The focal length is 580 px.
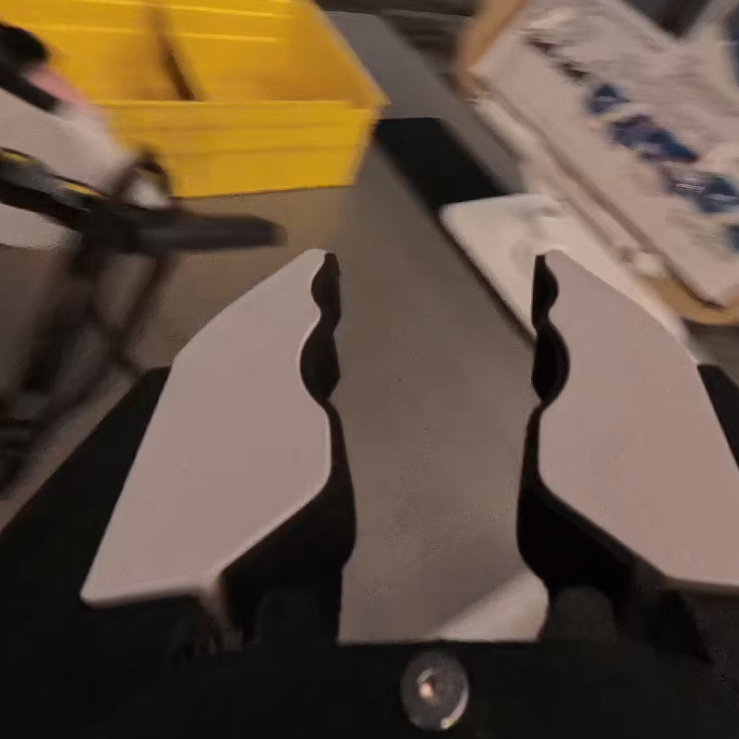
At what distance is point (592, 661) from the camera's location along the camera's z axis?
5.4 centimetres

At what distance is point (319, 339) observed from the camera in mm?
102

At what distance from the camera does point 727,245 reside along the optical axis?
33.5cm

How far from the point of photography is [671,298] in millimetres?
366

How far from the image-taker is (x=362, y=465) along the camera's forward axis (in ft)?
1.31

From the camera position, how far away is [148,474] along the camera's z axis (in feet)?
0.27

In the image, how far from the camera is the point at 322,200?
54.6cm

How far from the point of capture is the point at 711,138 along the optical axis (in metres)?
0.34

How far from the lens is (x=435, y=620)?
354 millimetres
